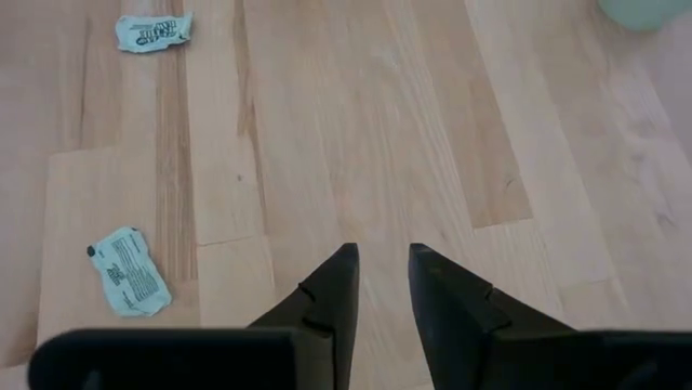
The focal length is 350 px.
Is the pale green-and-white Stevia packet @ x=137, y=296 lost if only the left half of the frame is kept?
No.
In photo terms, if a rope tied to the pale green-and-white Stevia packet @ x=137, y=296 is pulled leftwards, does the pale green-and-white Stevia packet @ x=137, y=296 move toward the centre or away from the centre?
Away from the centre.
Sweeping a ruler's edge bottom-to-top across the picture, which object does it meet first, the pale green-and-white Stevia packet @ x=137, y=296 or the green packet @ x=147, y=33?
The pale green-and-white Stevia packet.
